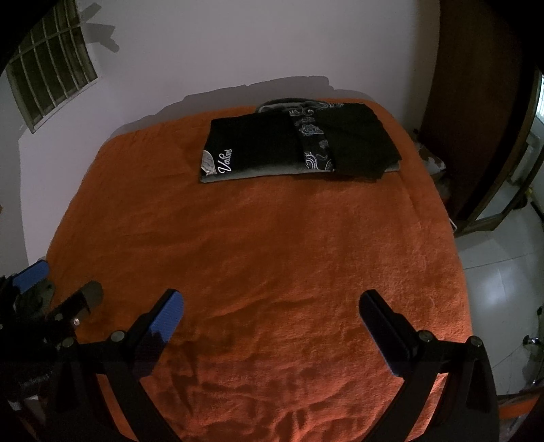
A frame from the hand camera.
What depth would a depth sensor at the camera report for point (240, 314) (cm)? Round it. Say it as you would aloud. thirty-six centimetres
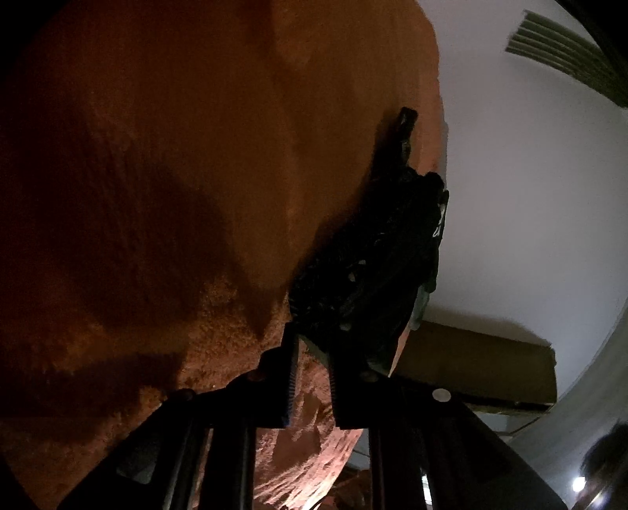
What depth would a depth sensor at the camera report for point (468, 217) (cm)? Round it. Say it as you would aloud. one hundred twenty-three centimetres
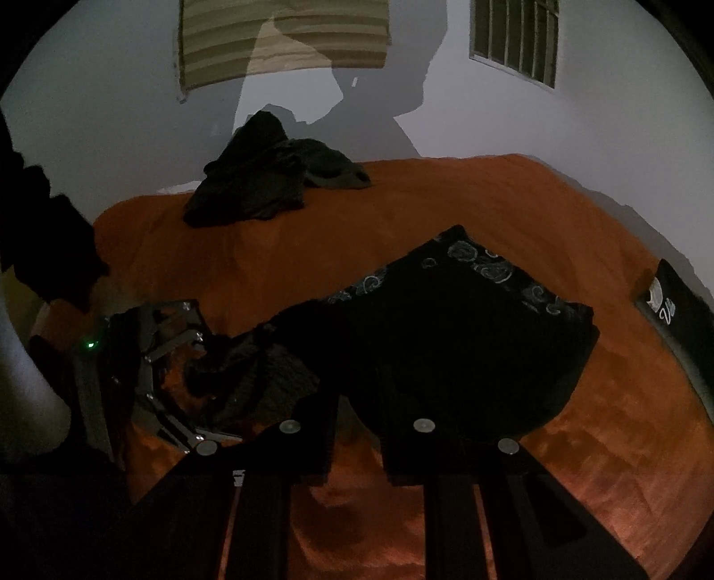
What depth would a depth sensor at the camera report for point (233, 473) (cm)? Round it. Say it as you would aloud. six centimetres
